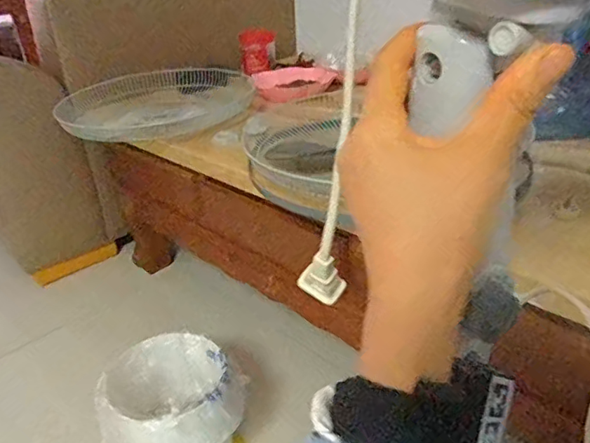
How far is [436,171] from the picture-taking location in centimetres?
21.5

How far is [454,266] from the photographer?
0.693 ft

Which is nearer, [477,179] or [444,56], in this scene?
[477,179]

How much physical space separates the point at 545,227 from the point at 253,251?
0.55 metres

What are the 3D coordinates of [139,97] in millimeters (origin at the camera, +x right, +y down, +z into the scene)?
(-418, -334, 1400)

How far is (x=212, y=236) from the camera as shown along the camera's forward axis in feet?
3.86

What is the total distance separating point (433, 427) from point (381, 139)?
126 mm

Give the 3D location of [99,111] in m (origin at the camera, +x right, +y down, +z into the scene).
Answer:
(-0.507, -0.286, 1.348)

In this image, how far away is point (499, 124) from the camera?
0.701ft

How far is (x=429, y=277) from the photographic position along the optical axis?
0.700 ft

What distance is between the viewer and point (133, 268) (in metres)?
1.61

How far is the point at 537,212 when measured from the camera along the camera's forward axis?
0.72 meters

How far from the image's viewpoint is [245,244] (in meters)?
1.06

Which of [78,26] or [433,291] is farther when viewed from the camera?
[78,26]

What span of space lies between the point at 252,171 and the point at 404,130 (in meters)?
0.68

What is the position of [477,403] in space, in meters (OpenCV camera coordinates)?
(0.082, 0.082, 0.240)

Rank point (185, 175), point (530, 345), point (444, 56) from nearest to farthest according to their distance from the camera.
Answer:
1. point (444, 56)
2. point (530, 345)
3. point (185, 175)

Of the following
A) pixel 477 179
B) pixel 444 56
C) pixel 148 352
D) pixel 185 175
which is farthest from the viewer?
pixel 185 175

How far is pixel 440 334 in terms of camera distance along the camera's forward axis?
0.695 ft

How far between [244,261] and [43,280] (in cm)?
79.6

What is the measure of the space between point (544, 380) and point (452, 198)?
0.59 m

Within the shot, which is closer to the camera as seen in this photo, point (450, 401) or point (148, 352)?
point (450, 401)

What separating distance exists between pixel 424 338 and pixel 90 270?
1.53 metres
